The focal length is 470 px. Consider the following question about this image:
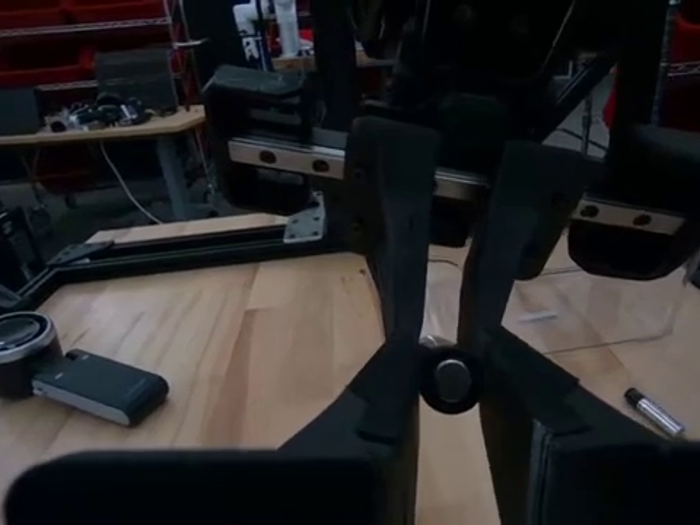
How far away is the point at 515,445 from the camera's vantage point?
6.9 centimetres

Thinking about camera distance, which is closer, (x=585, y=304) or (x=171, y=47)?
(x=585, y=304)

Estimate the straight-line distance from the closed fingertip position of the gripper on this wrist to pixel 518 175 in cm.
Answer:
6.8

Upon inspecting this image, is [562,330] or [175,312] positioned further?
[175,312]

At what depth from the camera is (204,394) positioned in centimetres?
39.1

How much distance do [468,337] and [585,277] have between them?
1.360 ft

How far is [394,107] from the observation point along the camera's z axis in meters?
0.166

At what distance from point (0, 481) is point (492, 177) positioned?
377 millimetres

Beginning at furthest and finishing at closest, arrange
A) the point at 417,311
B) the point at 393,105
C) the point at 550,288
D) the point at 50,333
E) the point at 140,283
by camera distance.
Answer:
1. the point at 140,283
2. the point at 550,288
3. the point at 50,333
4. the point at 393,105
5. the point at 417,311

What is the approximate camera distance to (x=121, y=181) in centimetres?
269.4

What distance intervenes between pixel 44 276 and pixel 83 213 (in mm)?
3235

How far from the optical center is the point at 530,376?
0.074m

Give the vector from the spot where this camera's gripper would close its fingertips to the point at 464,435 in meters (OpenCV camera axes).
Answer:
(0.059, 0.098, 0.207)

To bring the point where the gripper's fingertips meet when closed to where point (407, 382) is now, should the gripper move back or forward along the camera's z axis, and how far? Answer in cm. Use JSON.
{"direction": "back", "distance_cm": 3.3}

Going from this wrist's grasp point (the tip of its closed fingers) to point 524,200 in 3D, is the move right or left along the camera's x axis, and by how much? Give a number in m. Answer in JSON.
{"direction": "right", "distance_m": 0.035}

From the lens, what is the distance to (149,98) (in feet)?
9.448

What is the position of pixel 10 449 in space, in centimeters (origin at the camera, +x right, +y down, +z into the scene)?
(-24.6, 13.7, 36.3)

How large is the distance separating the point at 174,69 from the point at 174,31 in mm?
275

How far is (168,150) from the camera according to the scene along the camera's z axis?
8.595ft

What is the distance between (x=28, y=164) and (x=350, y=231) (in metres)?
3.780

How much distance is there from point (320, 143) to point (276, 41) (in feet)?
8.054

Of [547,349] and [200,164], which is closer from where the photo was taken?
[547,349]

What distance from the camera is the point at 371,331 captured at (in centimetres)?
43.9

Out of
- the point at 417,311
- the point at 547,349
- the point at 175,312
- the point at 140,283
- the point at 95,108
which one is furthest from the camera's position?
the point at 95,108

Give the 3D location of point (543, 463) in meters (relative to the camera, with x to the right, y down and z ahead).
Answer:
(0.025, 0.026, 0.058)

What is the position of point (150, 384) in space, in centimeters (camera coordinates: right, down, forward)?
(-15.3, 9.5, 37.9)

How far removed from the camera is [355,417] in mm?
65
